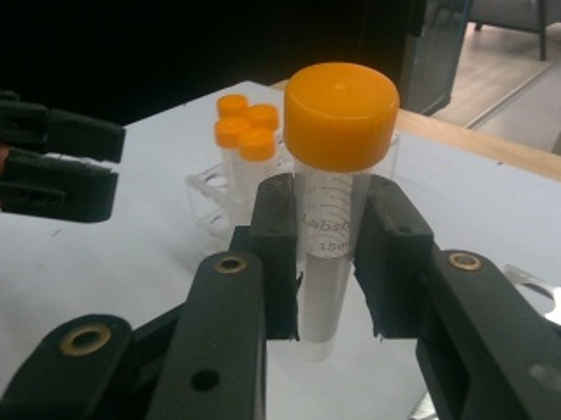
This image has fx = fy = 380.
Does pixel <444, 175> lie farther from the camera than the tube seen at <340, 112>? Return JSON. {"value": true}
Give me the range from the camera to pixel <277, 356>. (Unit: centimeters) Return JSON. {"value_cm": 24}
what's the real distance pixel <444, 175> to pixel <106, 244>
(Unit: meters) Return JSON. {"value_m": 0.33}
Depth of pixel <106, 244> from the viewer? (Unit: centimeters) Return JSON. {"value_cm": 32}
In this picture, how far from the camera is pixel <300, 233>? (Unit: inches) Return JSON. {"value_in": 4}
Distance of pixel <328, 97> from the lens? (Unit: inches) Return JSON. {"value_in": 3}
